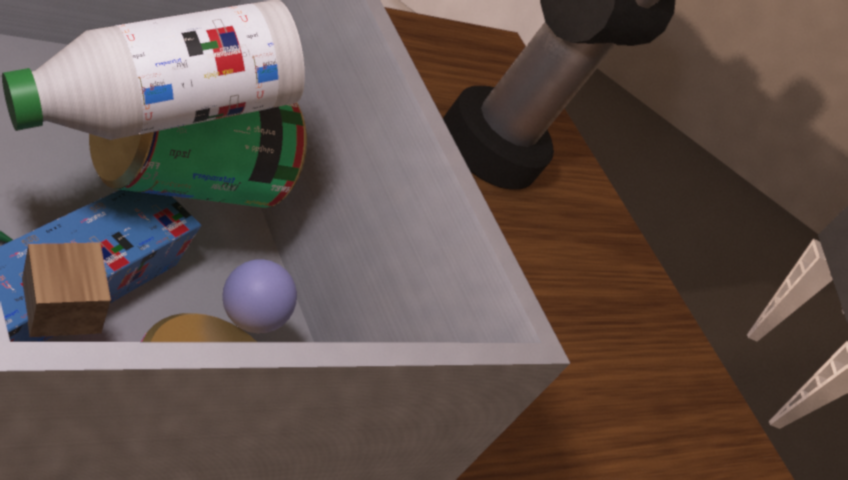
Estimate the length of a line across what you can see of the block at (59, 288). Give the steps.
Real span ≈ 4.1 cm
Edge pixels: (24, 291), (107, 286)
Apparent span = sqrt((107 - 24)^2 + (291 - 286)^2) = 83 px
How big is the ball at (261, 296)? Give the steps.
Real span ≈ 4.2 cm
Edge pixels: (222, 296), (296, 296)
Apparent span = 296 - 222 = 74 px
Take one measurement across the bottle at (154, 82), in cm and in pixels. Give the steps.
Real span ≈ 5.5 cm
Edge pixels: (143, 21), (163, 128)
Apparent span = sqrt((163 - 143)^2 + (128 - 21)^2) = 109 px
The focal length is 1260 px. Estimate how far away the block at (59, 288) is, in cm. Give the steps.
Distance = focal length * real span / apparent span = 1260 * 4.1 / 83 = 62.2 cm
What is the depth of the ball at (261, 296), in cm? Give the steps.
Distance = focal length * real span / apparent span = 1260 * 4.2 / 74 = 71.5 cm
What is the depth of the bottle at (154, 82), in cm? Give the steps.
Distance = focal length * real span / apparent span = 1260 * 5.5 / 109 = 63.6 cm
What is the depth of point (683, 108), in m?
3.248
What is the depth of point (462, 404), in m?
0.632
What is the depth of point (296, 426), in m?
0.583
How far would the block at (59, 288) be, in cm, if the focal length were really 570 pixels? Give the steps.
Distance = focal length * real span / apparent span = 570 * 4.1 / 83 = 28.2 cm
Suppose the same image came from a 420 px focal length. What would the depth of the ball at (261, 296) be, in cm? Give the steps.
Distance = focal length * real span / apparent span = 420 * 4.2 / 74 = 23.8 cm
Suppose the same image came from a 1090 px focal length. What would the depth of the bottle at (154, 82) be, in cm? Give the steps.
Distance = focal length * real span / apparent span = 1090 * 5.5 / 109 = 55.0 cm
